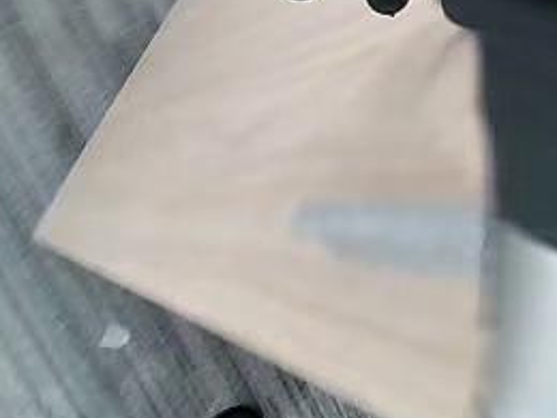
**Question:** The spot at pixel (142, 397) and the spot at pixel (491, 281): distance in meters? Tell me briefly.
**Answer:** Best guess: 0.677 m.

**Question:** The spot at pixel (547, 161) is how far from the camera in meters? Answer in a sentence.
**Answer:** I'd say 0.082 m.

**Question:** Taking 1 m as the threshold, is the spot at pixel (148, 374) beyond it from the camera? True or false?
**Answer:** false

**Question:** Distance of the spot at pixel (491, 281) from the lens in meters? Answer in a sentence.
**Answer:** It's about 0.118 m away.

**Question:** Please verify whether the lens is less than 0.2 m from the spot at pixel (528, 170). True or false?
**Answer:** true

